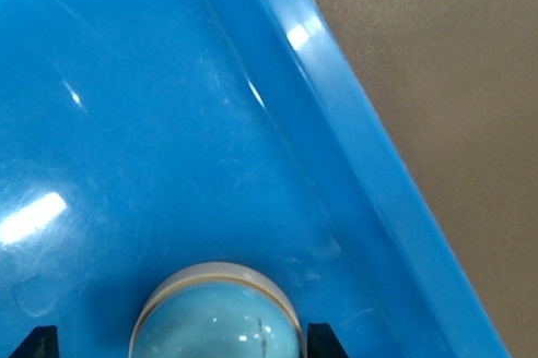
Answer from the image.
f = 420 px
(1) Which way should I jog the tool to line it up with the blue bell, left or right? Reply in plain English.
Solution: Pretty sure it's right.
